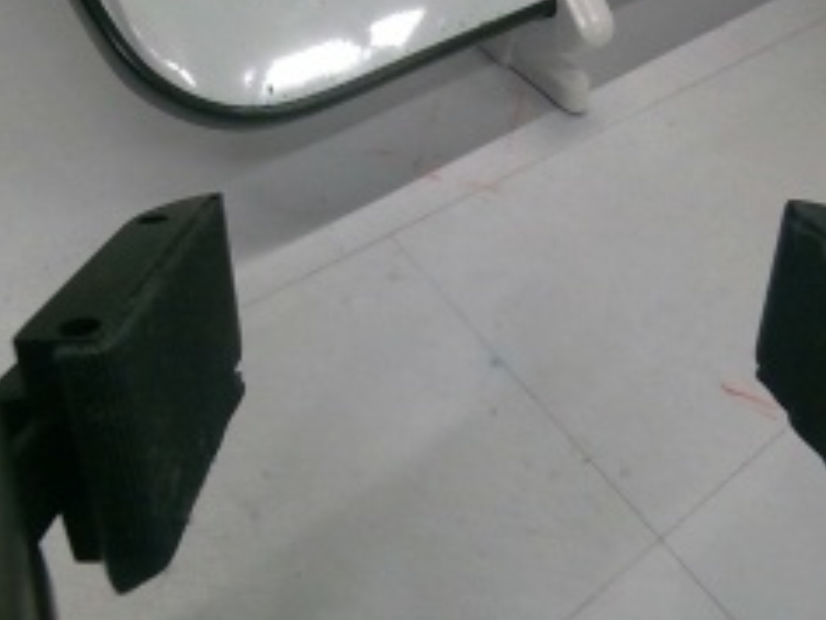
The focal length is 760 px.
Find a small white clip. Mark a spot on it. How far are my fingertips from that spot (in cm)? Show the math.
Where the fingertips would meet: at (488, 286), depth ~ 10.8 cm
Small white clip: at (540, 47), depth ~ 21.2 cm
Ahead = object depth - fingertip depth = 21.2 - 10.8 = 10.4 cm
Right of the fingertips ~ 1.9 cm
Down from the fingertips ~ -7.1 cm
Total distance = sqrt(ahead**2 + right**2 + down**2) = sqrt(10.4**2 + 1.9**2 + (-7.1)**2) = 12.7 cm
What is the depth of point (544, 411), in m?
0.164
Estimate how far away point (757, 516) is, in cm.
15.6
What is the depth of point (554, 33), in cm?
20.4
